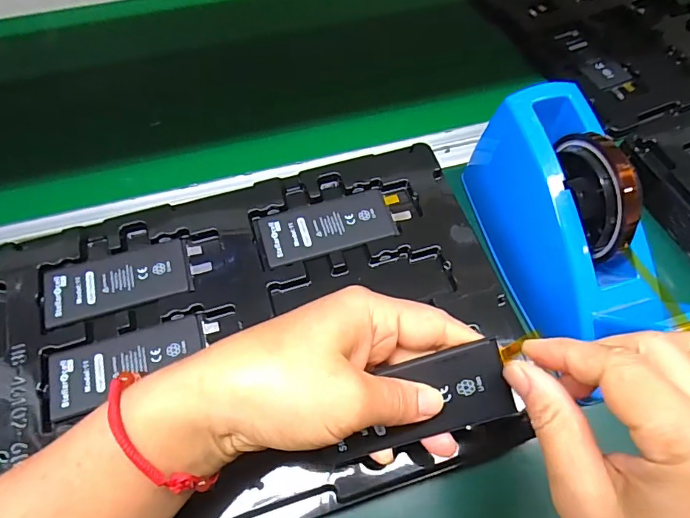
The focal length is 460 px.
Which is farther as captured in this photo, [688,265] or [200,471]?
[688,265]

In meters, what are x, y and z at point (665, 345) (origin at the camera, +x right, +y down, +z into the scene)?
(0.129, 0.035, 0.186)

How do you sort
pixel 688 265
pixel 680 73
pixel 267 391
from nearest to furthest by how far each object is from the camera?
1. pixel 267 391
2. pixel 688 265
3. pixel 680 73

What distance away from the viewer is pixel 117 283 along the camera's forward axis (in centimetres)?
32.0

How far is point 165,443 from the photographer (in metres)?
0.184

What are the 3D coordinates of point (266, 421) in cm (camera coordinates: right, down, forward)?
(-3.0, 6.3, 17.8)

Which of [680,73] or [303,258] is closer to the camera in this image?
[303,258]

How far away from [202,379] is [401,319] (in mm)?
89

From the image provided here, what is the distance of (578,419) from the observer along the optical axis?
0.621ft

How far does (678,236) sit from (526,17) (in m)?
0.295

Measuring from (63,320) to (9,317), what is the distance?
3.6 centimetres

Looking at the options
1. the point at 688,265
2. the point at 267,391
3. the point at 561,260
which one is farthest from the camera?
the point at 688,265

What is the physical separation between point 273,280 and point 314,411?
0.152 meters

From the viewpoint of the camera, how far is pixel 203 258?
0.333 metres

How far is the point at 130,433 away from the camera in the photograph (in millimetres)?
183

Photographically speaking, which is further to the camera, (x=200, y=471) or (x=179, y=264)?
(x=179, y=264)

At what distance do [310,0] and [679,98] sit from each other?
0.405 metres

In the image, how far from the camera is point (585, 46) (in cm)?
50.4

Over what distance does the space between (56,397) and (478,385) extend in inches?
9.94

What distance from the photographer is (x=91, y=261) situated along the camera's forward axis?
12.89 inches

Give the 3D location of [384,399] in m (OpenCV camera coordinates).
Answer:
(0.017, 0.060, 0.196)

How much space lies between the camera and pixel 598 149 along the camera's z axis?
291 millimetres

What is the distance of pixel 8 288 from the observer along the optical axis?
315 millimetres
